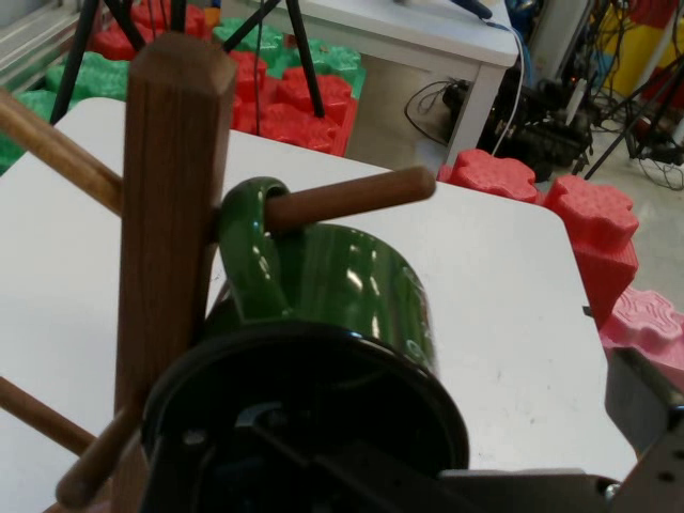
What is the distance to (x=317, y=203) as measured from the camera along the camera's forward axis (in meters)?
0.169

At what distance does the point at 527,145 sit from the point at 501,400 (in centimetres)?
168.0

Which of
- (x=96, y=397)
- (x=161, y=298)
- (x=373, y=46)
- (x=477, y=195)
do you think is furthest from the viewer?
(x=373, y=46)

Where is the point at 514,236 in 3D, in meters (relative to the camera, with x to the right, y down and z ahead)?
(0.198, -0.022, 0.747)

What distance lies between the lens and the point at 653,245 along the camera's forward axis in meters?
2.023

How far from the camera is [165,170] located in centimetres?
16.0

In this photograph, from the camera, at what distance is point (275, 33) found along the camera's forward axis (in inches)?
49.46

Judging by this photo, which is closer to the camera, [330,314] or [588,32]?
[330,314]

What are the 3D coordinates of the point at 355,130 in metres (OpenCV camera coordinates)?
(0.044, -0.424, 2.182)

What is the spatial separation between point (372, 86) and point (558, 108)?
0.731 meters

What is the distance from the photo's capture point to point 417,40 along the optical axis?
1.276 m

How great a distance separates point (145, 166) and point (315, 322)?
0.057m

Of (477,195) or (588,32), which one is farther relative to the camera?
(588,32)

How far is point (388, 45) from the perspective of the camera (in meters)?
1.296

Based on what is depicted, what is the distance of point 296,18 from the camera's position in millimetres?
921

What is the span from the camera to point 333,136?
0.997 metres

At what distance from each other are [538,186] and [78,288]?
6.084 feet

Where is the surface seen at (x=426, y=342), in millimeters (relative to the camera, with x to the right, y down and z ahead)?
(24, 25, 187)

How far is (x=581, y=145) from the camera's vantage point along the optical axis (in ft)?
6.879

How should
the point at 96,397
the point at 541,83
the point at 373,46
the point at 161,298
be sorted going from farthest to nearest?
the point at 541,83, the point at 373,46, the point at 96,397, the point at 161,298

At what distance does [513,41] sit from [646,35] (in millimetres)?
1998

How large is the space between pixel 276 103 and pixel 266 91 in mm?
33
